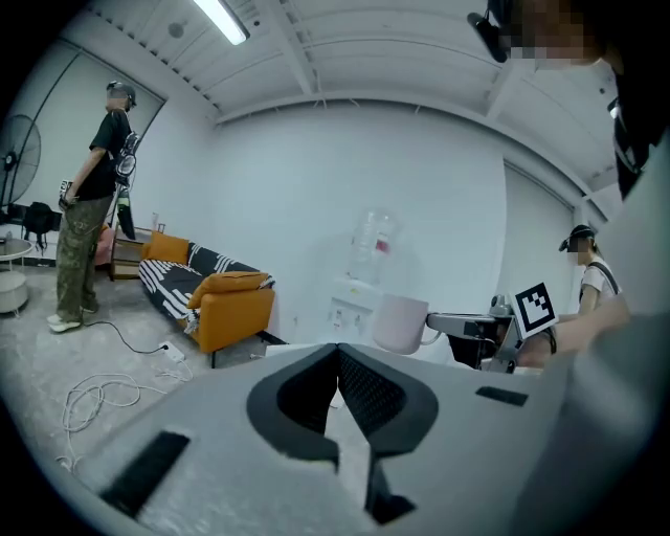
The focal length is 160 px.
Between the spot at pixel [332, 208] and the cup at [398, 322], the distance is 48.6 in.
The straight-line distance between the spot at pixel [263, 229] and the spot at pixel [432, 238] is 60.1 in.
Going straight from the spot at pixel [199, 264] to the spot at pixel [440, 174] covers 105.8 in.
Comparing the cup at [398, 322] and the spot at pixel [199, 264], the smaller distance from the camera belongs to the cup at [398, 322].
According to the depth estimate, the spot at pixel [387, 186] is 47.3 in from the camera.
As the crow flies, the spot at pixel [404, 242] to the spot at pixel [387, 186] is 19.4 in.
